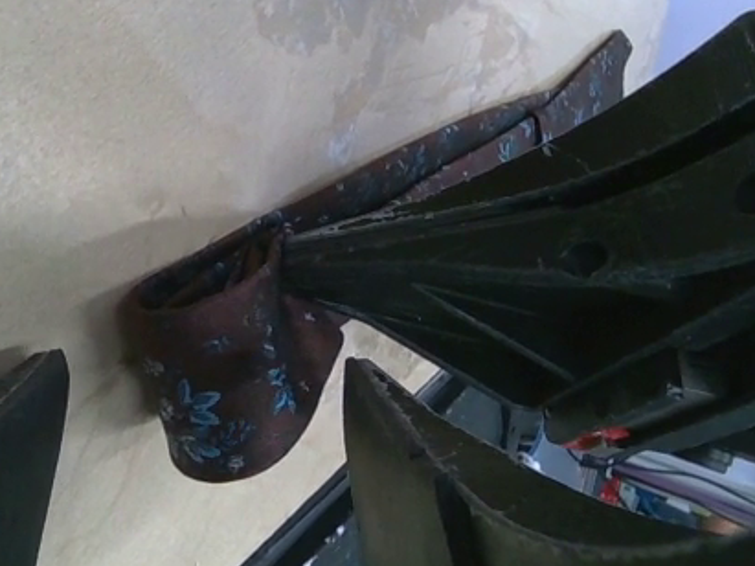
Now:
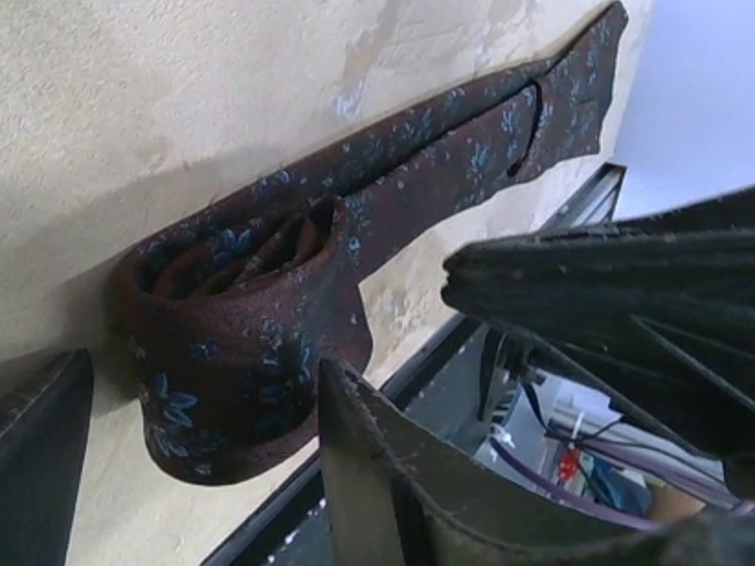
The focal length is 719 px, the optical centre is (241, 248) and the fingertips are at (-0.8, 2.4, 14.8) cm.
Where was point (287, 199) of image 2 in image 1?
[266, 230]
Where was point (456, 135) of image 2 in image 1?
[451, 169]
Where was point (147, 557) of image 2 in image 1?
out of view
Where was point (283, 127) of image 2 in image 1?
[277, 172]
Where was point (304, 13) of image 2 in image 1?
[290, 67]
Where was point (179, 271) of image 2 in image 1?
[180, 300]
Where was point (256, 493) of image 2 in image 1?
[270, 518]
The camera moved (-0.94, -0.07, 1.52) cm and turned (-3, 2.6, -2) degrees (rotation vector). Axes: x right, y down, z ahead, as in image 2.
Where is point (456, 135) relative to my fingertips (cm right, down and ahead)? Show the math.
In image 1: (451, 169)
Lens distortion: small
With the camera's turn undone = (451, 169) rotated by (3, -2.6, 2) degrees = (421, 139)
Parallax in x = 421 - 456 = -35 px
Pixels from centre = 421 - 241 = 180 px
Depth = (focal length * move right - pixels from centre * move ahead) / parallax = (719 * (-0.94) - 180 * 1.52) / (-35) = (-675.86 - 273.6) / (-35) = -949.46 / (-35) = 27.1 cm
Right of the camera = (x - centre x) * depth / focal length = (456 - 241) * 27.1 / 719 = 8.1 cm
Down from the camera = (y - centre y) * depth / focal length = (135 - 248) * 27.1 / 719 = -4.3 cm
Offset = (right, down, depth) - fingertips = (8.1, -4.3, 27.1) - (-0.8, 2.4, 14.8) = (8.9, -6.7, 12.3) cm
Between the fingers? no
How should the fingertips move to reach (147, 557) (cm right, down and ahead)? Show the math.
In image 1: out of view, so can't triangulate
Depth ~ 20.3 cm
Right of the camera = (x - centre x) * depth / focal length = (147 - 241) * 20.3 / 719 = -2.7 cm
Down from the camera = (y - centre y) * depth / focal length = (557 - 248) * 20.3 / 719 = 8.7 cm
Offset = (right, down, depth) - fingertips = (-2.7, 8.7, 20.3) - (-0.8, 2.4, 14.8) = (-1.9, 6.3, 5.5) cm
Between the fingers? no
